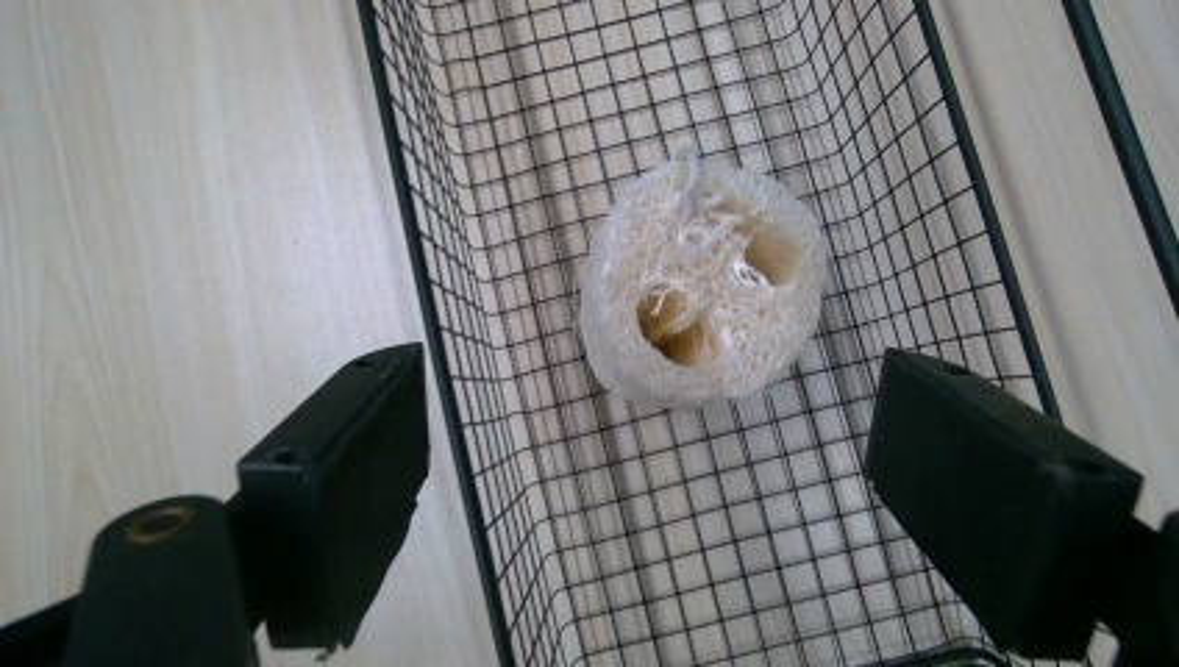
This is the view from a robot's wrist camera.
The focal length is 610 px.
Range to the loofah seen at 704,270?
around 15.1 centimetres
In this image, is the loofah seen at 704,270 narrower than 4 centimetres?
nope
